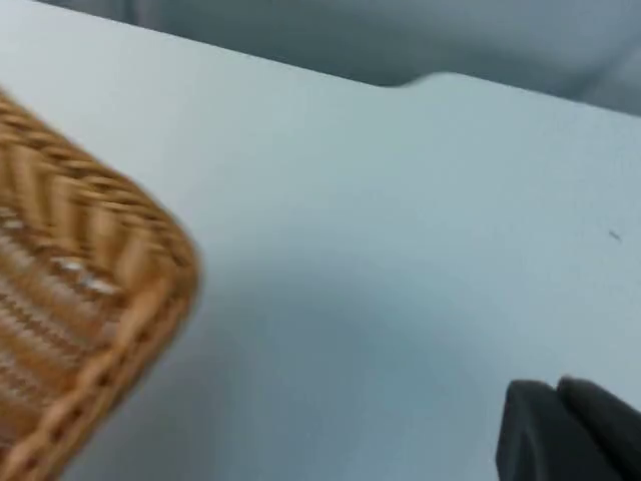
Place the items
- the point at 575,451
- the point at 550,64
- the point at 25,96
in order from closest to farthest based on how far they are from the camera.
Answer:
1. the point at 575,451
2. the point at 25,96
3. the point at 550,64

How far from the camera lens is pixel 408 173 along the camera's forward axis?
0.472 m

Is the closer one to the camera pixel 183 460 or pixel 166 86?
pixel 183 460

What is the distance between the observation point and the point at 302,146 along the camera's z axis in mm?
468

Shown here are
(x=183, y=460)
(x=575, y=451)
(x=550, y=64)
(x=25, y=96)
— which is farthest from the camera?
(x=550, y=64)

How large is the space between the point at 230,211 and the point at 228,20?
19.9 cm

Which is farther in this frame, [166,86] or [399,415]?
[166,86]

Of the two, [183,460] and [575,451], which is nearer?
[575,451]

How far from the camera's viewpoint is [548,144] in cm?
49.8

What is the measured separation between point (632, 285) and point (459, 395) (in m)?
0.165

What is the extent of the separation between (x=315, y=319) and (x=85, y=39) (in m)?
0.281

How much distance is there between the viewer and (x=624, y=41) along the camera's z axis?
1.621ft

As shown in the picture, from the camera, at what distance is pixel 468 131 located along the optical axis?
0.492 metres

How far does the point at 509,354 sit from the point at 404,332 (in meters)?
0.076

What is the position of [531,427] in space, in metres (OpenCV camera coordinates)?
(0.035, 0.028, 0.102)

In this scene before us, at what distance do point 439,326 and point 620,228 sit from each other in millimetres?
172

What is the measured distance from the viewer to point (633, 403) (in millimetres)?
432

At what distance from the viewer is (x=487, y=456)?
1.334 ft

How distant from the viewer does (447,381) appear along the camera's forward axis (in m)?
0.420

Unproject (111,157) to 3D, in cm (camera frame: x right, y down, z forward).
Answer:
(-15.0, -7.2, 44.4)

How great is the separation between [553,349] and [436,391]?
0.094m

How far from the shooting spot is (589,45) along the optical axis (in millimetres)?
506

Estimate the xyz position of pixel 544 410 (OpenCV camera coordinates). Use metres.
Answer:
(0.038, 0.026, 0.103)
